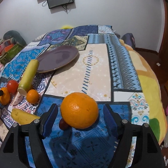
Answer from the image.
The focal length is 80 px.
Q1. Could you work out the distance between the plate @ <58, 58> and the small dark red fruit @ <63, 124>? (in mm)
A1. 238 mm.

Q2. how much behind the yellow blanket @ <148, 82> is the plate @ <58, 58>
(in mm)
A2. 99 mm.

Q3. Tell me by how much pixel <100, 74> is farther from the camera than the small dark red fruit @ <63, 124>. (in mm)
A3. 83 mm.

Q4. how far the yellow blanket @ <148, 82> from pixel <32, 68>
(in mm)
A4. 346 mm.

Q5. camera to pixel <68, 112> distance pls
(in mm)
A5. 113 mm.

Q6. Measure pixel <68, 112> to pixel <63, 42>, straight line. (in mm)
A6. 442 mm.

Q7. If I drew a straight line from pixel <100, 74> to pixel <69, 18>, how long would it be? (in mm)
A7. 1293 mm.

